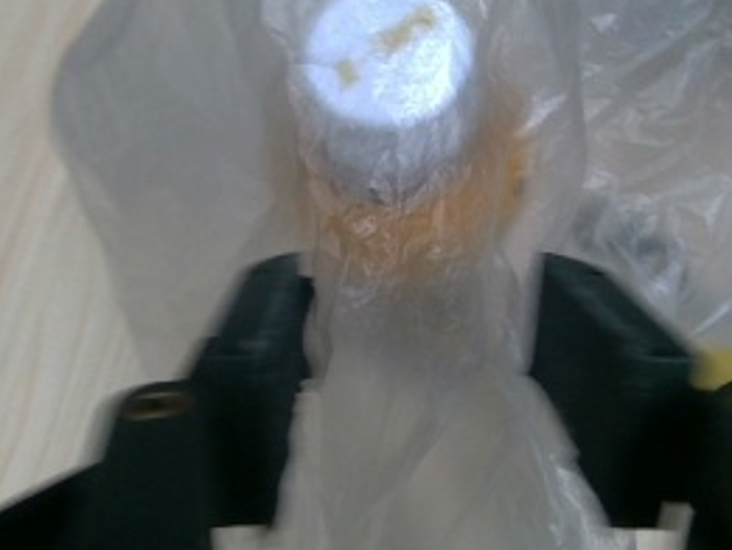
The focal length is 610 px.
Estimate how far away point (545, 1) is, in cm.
28.1
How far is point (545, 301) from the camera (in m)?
0.099
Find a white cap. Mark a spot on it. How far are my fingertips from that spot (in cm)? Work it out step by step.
Where the fingertips would meet: at (419, 304), depth ≈ 11.4 cm
White cap: at (391, 43), depth ≈ 10.4 cm
Ahead = object depth − fingertip depth = 10.4 − 11.4 = -1.0 cm
Right of the fingertips ≈ -0.6 cm
Down from the fingertips ≈ -4.5 cm
Total distance = √(ahead² + right² + down²) = √((-1.0)² + (-0.6)² + (-4.5)²) = 4.6 cm
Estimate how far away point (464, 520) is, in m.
0.231
